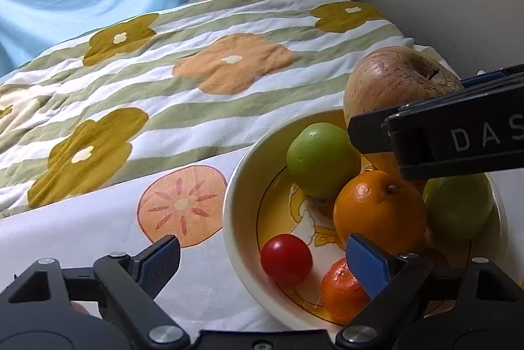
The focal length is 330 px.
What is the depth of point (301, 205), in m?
0.242
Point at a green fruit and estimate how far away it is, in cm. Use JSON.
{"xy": [323, 160], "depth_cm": 21.5}
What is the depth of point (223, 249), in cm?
22.9
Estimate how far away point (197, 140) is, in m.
0.570
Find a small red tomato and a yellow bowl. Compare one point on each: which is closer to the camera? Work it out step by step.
Small red tomato: at (286, 258), depth ≈ 18.6 cm
Yellow bowl: at (264, 204), depth ≈ 24.2 cm
Depths: 18.6 < 24.2
Closer to the camera: small red tomato
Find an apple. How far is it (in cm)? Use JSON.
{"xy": [391, 75], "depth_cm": 13.8}
